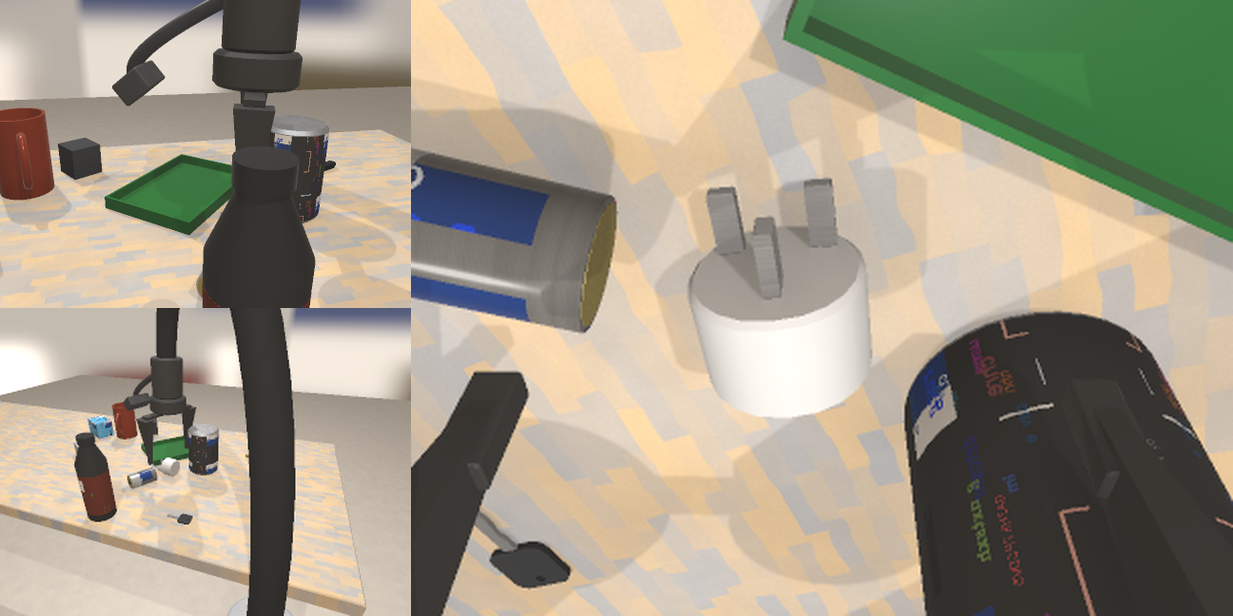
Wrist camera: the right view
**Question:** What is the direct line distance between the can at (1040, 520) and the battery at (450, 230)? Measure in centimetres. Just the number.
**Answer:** 13

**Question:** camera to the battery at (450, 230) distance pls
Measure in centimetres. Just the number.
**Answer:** 14

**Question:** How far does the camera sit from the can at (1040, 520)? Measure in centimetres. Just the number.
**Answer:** 14

